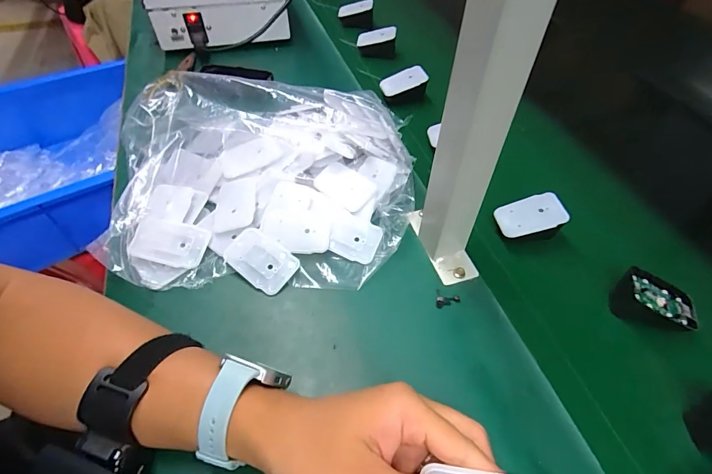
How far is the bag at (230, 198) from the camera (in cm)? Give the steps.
Edges: (114, 206), (414, 206)
Physical span ≈ 33.7 cm
Span in pixels = 414 - 114 = 300 px
Focal length ≈ 390 px
Depth = focal length * physical span / span in pixels = 390 * 33.7 / 300 = 43.8 cm
